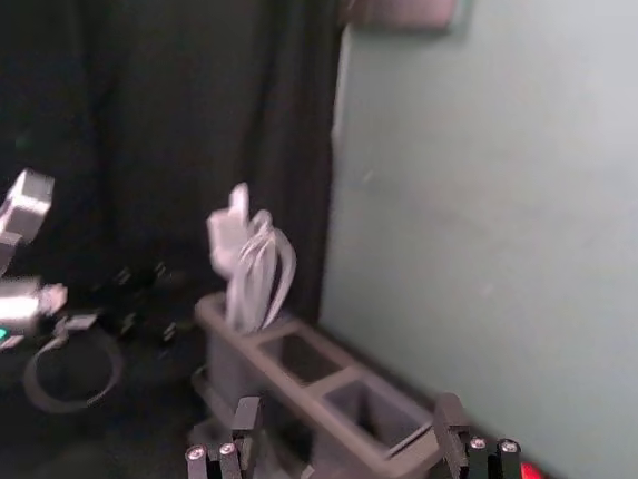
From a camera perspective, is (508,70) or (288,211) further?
(288,211)

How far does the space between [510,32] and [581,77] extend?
0.138 m

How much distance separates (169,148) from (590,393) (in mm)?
879

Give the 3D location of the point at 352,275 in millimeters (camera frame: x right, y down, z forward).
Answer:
(80, 87, 1055)

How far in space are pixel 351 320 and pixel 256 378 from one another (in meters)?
0.716

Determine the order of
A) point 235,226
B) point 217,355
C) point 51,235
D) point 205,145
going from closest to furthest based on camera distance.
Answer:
point 235,226
point 217,355
point 51,235
point 205,145

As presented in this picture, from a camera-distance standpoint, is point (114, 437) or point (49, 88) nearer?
point (114, 437)

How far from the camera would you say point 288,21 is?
88.3 centimetres

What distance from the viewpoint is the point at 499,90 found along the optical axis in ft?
2.424

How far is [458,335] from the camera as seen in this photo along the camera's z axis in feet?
2.857

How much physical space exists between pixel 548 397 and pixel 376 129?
607 millimetres

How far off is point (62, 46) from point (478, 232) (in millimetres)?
770

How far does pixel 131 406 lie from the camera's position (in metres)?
0.478

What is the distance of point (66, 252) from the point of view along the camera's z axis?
83.1cm

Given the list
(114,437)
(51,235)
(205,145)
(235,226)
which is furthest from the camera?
(205,145)

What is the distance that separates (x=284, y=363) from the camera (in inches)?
13.61

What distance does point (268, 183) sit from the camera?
3.292 ft

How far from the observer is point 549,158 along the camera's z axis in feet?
2.297

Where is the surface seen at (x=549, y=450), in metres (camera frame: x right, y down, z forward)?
(0.414, 0.379, 0.774)

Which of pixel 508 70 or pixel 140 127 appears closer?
pixel 508 70

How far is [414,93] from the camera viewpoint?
2.801 feet

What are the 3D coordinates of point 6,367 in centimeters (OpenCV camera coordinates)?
(-36.7, 15.0, 50.6)

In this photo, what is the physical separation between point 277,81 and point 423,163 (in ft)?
1.140
